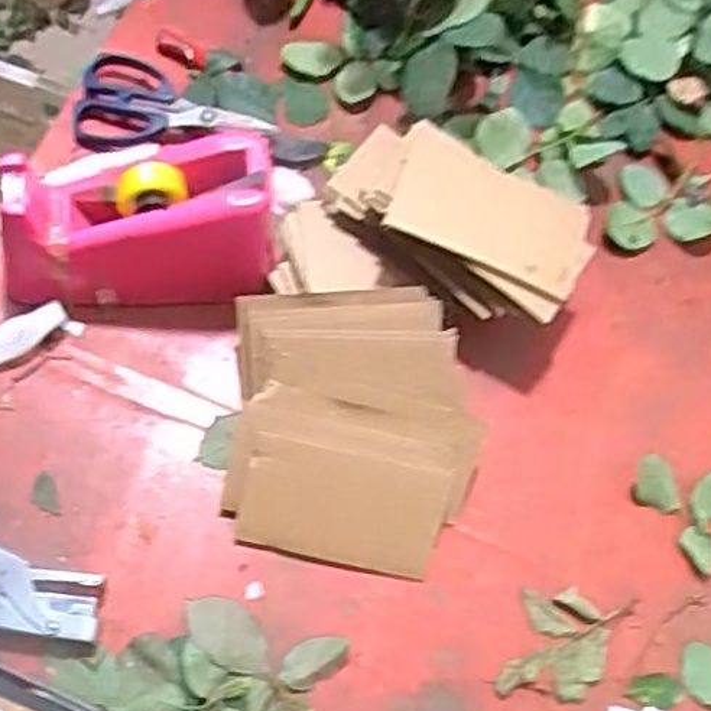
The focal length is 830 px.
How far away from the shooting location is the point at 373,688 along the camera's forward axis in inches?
22.02

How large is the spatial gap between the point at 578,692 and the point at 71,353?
44.5 cm

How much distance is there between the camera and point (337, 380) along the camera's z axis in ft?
2.007

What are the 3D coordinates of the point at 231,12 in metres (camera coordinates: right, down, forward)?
(-0.123, -0.311, 0.854)

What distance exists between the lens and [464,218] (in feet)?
2.092

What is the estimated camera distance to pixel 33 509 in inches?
22.37

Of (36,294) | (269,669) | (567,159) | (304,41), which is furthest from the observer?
(304,41)

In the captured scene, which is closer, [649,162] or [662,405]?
[662,405]

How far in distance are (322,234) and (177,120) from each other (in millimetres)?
160

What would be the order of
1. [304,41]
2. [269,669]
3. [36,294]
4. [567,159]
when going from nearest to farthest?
[269,669] < [36,294] < [567,159] < [304,41]

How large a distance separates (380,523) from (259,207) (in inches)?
9.16

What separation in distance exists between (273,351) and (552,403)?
223 mm

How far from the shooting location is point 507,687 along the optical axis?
22.50 inches

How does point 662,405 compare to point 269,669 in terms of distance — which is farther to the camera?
point 662,405

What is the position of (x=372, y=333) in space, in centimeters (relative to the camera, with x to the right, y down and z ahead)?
(0.9, -1.2, 63.0)

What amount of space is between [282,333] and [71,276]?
160 mm

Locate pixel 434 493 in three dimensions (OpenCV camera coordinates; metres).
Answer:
(0.054, 0.099, 0.595)

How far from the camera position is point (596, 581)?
0.616 m

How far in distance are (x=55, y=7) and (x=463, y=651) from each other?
160.0cm

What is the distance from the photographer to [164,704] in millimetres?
513

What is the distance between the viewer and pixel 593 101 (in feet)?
2.616

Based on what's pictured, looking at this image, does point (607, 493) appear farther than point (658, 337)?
No

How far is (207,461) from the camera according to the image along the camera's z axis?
1.990ft
